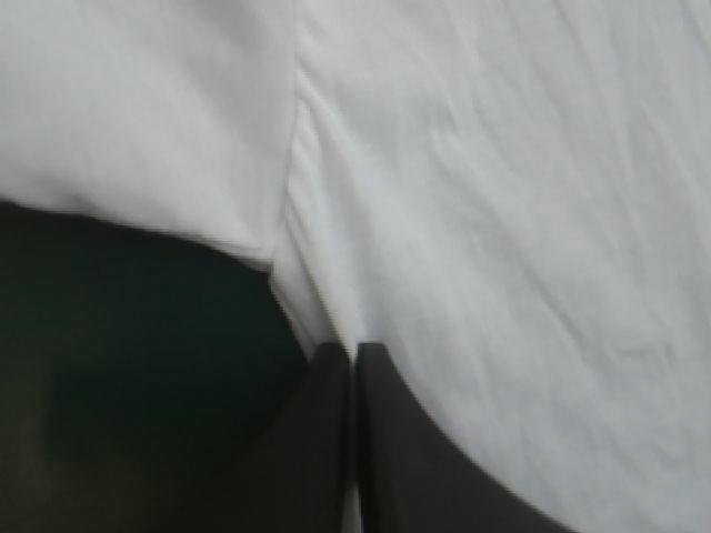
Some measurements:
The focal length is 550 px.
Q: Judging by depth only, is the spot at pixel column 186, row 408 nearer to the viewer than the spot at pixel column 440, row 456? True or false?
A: False.
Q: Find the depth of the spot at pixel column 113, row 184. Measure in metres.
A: About 0.115 m.
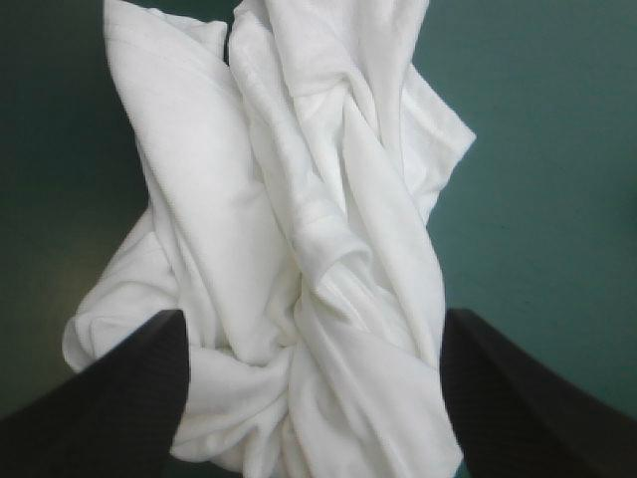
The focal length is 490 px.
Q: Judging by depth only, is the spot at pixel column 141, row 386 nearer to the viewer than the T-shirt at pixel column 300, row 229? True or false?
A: True.
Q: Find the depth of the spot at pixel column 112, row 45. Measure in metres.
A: About 0.226 m.
